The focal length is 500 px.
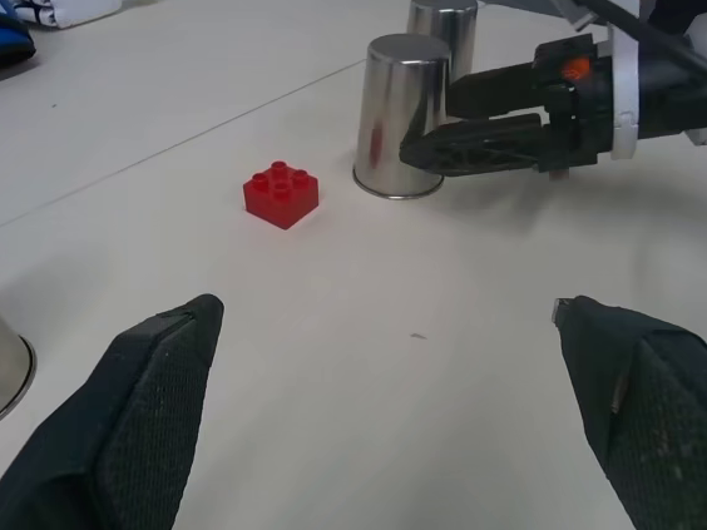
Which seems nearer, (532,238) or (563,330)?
(563,330)

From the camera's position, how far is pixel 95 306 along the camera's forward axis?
0.235 m

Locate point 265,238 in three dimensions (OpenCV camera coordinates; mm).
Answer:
(-50, -15, 280)

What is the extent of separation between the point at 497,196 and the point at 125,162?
25.0 centimetres

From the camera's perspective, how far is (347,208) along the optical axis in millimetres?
303

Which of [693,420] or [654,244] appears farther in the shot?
[654,244]

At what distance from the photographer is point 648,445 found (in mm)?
70

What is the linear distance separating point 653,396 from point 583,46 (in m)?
0.226

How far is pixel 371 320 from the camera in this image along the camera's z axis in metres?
0.234

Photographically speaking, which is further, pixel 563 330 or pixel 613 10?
pixel 613 10

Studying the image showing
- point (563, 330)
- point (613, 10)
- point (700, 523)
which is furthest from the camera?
point (613, 10)

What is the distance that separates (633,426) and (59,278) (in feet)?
0.856

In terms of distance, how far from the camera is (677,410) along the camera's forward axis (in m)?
0.065

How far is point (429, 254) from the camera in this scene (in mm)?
271

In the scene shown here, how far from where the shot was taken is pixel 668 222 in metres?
0.293

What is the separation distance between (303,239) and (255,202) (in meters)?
0.039

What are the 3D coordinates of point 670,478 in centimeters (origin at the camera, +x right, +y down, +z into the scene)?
(4.3, 2.9, 6.6)

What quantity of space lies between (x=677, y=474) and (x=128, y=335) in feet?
0.266

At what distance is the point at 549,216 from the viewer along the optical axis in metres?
0.297

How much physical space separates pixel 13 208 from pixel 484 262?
0.281 meters

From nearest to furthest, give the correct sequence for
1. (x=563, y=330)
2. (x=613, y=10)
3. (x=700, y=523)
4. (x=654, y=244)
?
1. (x=700, y=523)
2. (x=563, y=330)
3. (x=613, y=10)
4. (x=654, y=244)

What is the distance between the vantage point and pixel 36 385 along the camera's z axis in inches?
8.02

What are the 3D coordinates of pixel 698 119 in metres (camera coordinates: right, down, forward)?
(0.159, -0.067, 0.227)
